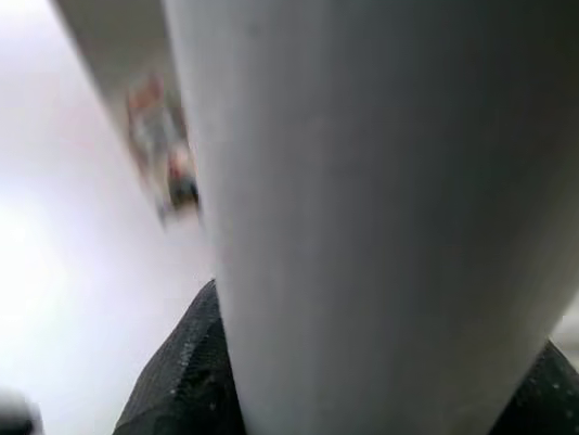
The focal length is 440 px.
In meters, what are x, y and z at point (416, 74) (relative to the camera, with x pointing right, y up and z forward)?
(0.013, 0.014, 0.044)

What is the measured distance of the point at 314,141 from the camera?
0.161 ft

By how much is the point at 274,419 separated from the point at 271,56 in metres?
0.045

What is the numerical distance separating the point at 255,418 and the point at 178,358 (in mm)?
13

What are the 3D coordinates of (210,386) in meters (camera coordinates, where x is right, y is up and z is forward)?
(-0.011, -0.023, 0.060)

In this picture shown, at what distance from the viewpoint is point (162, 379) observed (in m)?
0.061

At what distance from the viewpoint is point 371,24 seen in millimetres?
44

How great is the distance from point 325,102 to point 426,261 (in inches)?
0.86

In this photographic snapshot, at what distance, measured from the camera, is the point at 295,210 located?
0.174 feet

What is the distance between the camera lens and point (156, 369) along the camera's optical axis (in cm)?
6.3

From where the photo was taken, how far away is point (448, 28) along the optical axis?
0.042 metres

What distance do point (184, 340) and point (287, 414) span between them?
19mm

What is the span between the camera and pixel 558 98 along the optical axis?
44 millimetres

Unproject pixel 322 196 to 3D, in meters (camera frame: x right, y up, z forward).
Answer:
(0.004, 0.002, 0.051)

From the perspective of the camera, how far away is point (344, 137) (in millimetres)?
48

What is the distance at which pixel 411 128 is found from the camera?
0.046 m

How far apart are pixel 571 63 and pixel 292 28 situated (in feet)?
0.091

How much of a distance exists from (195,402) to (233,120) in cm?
3.6
